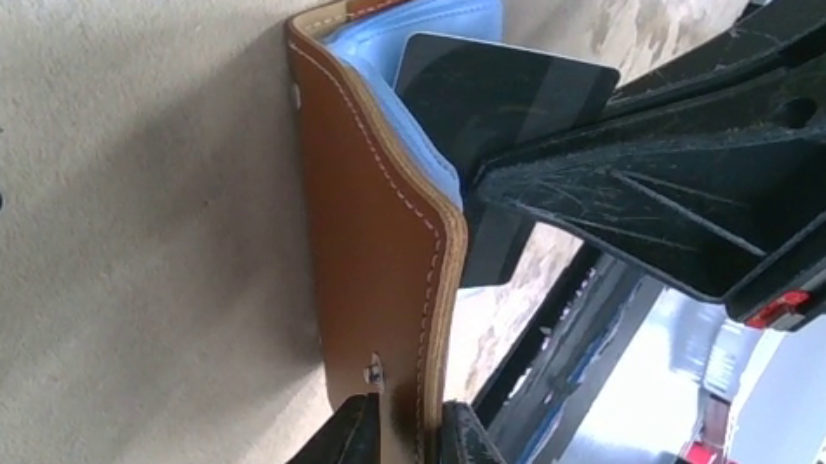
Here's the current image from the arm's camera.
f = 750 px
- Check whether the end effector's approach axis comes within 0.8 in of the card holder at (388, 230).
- No.
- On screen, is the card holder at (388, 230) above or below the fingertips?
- Above.
